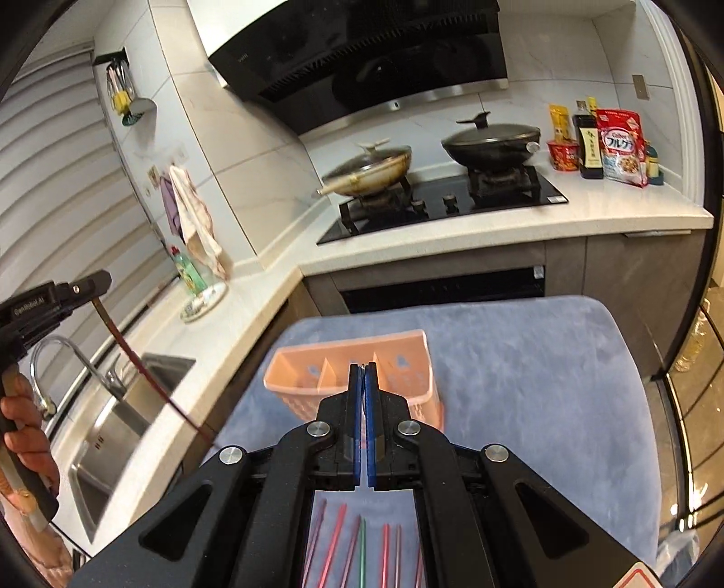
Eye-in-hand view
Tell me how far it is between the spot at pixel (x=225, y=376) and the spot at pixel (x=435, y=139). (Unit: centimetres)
About 110.1 centimetres

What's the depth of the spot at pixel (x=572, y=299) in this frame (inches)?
About 16.1 inches

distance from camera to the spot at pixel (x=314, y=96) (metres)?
About 0.833 metres

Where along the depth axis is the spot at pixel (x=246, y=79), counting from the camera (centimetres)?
About 65.6 centimetres

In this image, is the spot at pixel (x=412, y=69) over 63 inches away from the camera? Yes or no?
No

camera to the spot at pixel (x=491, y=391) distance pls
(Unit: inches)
About 13.8 inches

